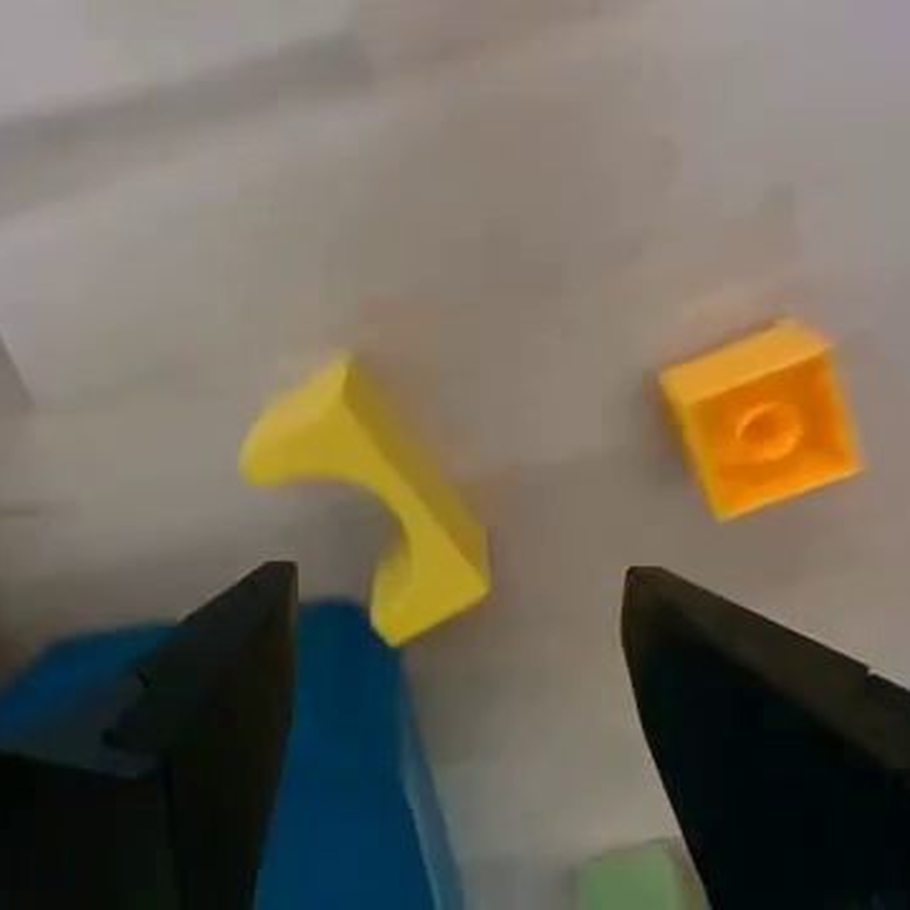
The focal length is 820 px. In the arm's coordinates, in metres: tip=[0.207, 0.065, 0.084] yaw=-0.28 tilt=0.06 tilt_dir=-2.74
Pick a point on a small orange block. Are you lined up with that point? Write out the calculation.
Small orange block: at (754, 395)
Spot straight below the gripper: (428, 386)
Gap right in the image ~ 0.070 m
Gap up in the image ~ 0.006 m
Image right, in the arm's axes = (cos(yaw), sin(yaw)) = (cos(-0.28), sin(-0.28)) = (0.961, -0.276)
Image up, in the arm's axes = (-sin(yaw), cos(yaw)) = (0.276, 0.961)
Move = gap right * image right + gap up * image up = 0.070 * (0.961, -0.276) + 0.006 * (0.276, 0.961) = (0.069, -0.014) m
Target = tip + move = (0.207, 0.065) + (0.069, -0.014) = (0.276, 0.051) m
Length of the move = sqrt(0.069**2 + (-0.014)**2) = 0.070 m
Lined up (within 0.02 m)? 0.070 >= 0.02, so no
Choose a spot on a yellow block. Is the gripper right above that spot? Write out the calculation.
Yellow block: at (327, 433)
Spot straight below the gripper: (428, 386)
Gap right in the image ~ -0.022 m
Gap up in the image ~ -0.002 m
Image right, in the arm's axes = (cos(yaw), sin(yaw)) = (cos(-0.28), sin(-0.28)) = (0.961, -0.276)
Image up, in the arm's axes = (-sin(yaw), cos(yaw)) = (0.276, 0.961)
Move = gap right * image right + gap up * image up = -0.022 * (0.961, -0.276) + (-0.002) * (0.276, 0.961) = (-0.022, 0.004) m
Target = tip + move = (0.207, 0.065) + (-0.022, 0.004) = (0.185, 0.069) m
Length of the move = sqrt((-0.022)**2 + 0.004**2) = 0.022 m
Lined up (within 0.02 m)? 0.022 >= 0.02, so no
